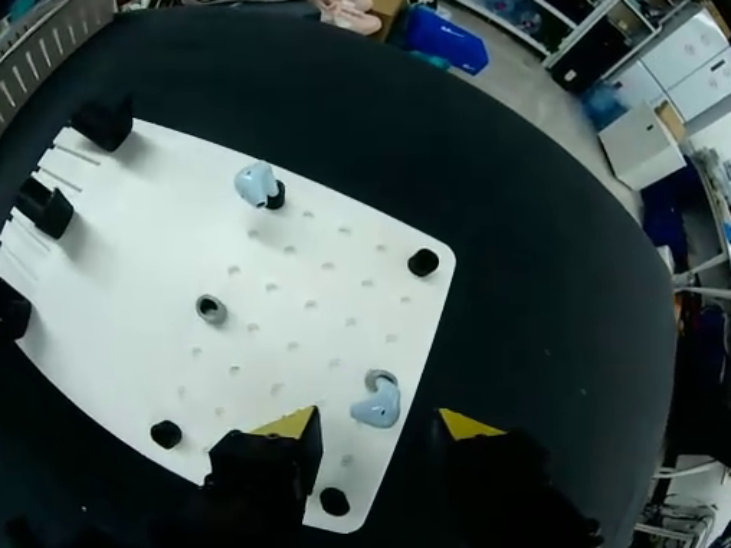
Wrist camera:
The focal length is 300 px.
distance the light blue earbud at <374, 399> to the surface at <330, 124> ... 6.3 inches
additional distance the surface at <330, 124> beyond the surface at <177, 363> ... 2.5 inches
the surface at <412, 327> to the surface at <202, 433> dist ... 4.4 inches
the surface at <469, 402> distance from viewpoint ... 5.8 inches
less depth (the surface at <412, 327> vs the surface at <202, 433>) ... the surface at <202, 433>
